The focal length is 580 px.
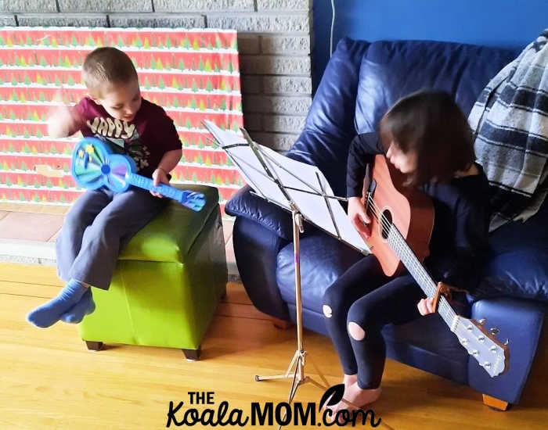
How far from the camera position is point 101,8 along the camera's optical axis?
2186 mm

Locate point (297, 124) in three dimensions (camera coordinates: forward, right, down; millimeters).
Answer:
(2229, 89, -348)

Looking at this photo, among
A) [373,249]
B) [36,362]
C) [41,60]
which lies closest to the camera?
[373,249]

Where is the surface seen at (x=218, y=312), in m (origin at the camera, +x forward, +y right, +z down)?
(2.07, -0.20, 0.35)

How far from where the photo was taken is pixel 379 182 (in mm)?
1555

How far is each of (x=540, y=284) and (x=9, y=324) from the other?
1.73 meters

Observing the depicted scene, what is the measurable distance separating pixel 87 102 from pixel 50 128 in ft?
0.46

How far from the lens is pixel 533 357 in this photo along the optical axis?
4.77 feet

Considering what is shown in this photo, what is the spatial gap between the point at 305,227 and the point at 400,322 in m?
0.42

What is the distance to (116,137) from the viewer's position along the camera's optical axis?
1771mm

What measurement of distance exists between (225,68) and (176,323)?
950 millimetres

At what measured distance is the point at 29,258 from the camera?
2371mm

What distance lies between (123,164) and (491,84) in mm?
1133

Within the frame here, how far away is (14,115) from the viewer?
2449mm

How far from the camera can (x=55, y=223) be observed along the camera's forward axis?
99.9 inches

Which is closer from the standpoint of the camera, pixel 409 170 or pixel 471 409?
pixel 409 170

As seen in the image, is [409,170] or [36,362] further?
[36,362]

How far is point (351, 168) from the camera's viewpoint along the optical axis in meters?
1.67

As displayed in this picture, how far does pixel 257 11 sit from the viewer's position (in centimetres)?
205

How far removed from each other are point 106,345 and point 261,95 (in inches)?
41.9

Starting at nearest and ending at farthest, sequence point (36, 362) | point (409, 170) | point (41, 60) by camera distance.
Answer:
point (409, 170) < point (36, 362) < point (41, 60)

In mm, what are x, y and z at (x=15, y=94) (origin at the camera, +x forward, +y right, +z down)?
(2402, -1074, -502)
